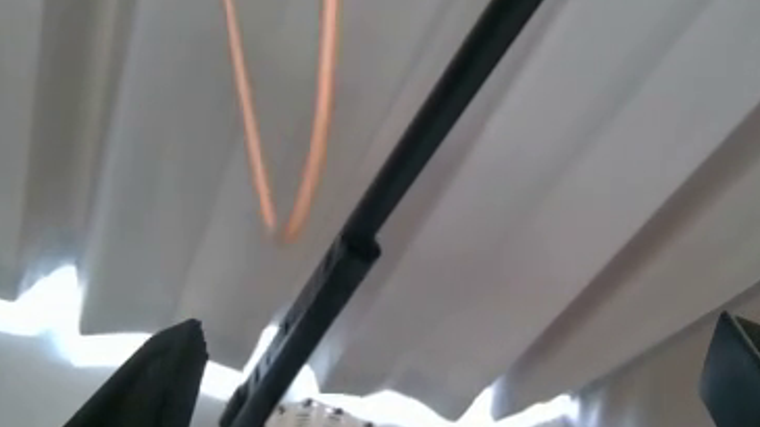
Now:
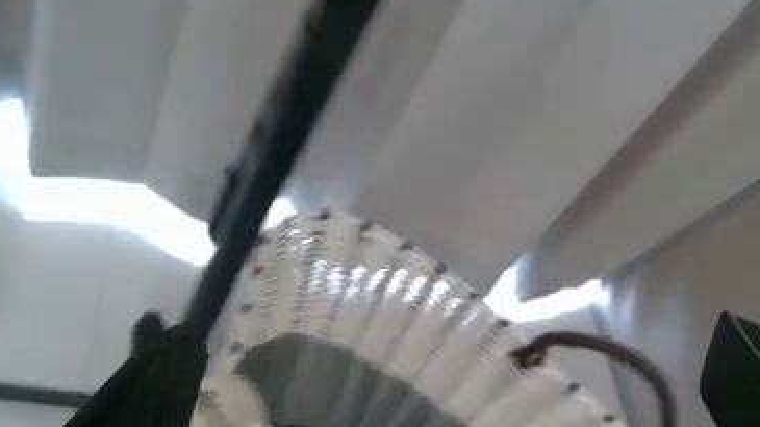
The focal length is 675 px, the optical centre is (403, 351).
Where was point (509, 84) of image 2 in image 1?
[469, 262]
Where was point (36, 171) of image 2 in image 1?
[84, 330]
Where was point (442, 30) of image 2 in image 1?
[412, 227]
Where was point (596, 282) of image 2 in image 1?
[566, 397]
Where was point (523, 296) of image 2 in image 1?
[497, 416]
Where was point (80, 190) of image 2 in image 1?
[121, 337]
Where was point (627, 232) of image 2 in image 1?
[587, 359]
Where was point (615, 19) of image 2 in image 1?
[550, 219]
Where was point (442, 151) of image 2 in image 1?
[417, 308]
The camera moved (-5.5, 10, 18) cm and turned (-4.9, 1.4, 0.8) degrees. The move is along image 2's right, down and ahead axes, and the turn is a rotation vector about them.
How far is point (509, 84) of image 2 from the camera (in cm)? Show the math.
In image 1: (469, 262)
Lens distortion: small
Corrected for the turn = (469, 262) rotated by (4.9, -1.4, -0.8) degrees = (452, 202)
Shift in y = 202 - 84 = 118 px
Pixels from centre = 202 - 351 = -149 px
Depth = (focal length · move down - pixels from centre · move ahead) / shift = (675 · 10 - (-149) · 18) / 118 = (6750 - (-2682)) / 118 = 9432 / 118 = 79.9 cm
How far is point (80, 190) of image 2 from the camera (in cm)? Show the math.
In image 1: (121, 337)
Lens distortion: small
Corrected for the turn = (121, 337) rotated by (4.9, -1.4, -0.8) degrees = (99, 283)
Shift in y = 283 - 190 = 93 px
Pixels from centre = 283 - 351 = -68 px
Depth = (focal length · move down - pixels from centre · move ahead) / shift = (675 · 10 - (-68) · 18) / 93 = (6750 - (-1224)) / 93 = 7974 / 93 = 85.7 cm
